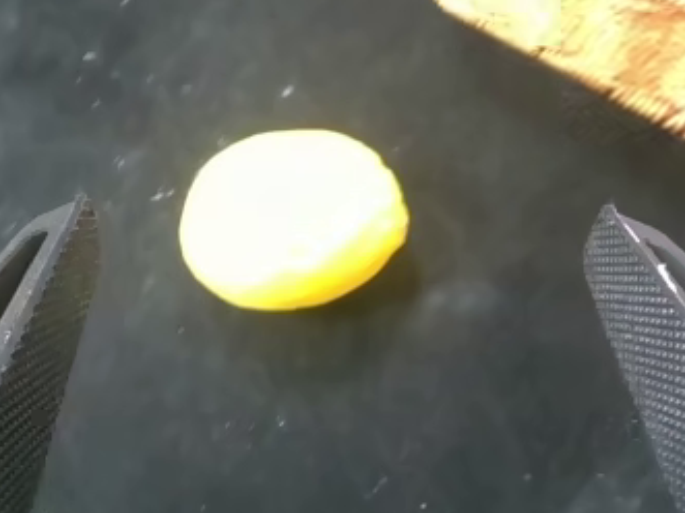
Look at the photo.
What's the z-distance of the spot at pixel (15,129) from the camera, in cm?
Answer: 33.8
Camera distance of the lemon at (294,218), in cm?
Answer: 22.9
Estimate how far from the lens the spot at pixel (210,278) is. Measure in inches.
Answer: 9.4
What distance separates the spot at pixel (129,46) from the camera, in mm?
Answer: 340
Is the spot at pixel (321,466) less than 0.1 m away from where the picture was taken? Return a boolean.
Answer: False
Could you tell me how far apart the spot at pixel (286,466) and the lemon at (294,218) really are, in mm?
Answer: 92
